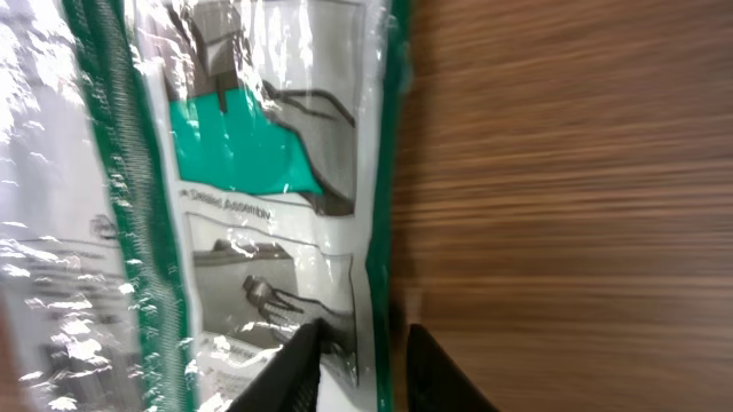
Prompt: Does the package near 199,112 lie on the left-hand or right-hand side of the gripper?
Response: Left, as far as I can tell.

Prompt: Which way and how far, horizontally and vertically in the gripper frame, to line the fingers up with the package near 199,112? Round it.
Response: It's 4 centimetres to the left and 5 centimetres up.

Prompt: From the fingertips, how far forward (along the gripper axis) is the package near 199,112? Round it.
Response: Still 2 centimetres.

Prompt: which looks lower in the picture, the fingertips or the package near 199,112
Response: In the picture, the fingertips appear lower than the package near 199,112.

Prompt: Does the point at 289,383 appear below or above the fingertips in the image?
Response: In the image, the point at 289,383 is below the fingertips.

